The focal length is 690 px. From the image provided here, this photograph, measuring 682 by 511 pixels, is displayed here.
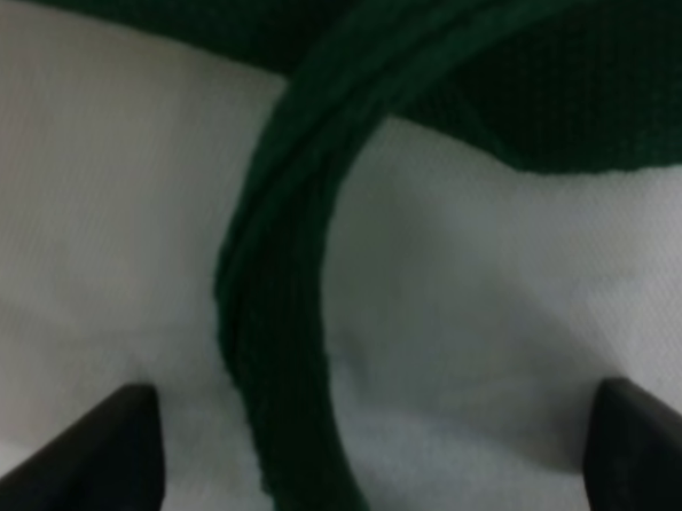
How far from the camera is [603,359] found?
116 millimetres

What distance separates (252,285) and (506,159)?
0.04 metres

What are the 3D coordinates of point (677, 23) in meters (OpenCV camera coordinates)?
(0.044, -0.030, 0.091)

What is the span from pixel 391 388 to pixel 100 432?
0.05 m

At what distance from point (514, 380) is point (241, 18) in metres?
0.07

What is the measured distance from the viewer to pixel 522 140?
99 millimetres

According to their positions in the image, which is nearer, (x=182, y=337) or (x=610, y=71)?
(x=610, y=71)

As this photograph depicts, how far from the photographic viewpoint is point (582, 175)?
107 millimetres

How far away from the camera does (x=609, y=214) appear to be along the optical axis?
0.11m

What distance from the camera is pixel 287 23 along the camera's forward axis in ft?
0.32

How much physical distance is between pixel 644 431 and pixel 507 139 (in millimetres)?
47

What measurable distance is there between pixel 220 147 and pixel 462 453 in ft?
0.22

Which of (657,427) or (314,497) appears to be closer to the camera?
(657,427)

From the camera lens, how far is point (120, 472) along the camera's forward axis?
105 mm

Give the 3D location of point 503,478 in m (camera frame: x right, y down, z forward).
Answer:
(0.029, 0.040, 0.125)

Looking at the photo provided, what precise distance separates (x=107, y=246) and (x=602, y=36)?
8.1 centimetres

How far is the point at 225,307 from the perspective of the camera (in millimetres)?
115

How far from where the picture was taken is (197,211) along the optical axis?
113 mm

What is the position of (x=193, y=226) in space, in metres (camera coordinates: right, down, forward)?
(-0.024, -0.005, 0.114)

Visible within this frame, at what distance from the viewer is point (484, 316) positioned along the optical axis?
4.53 inches
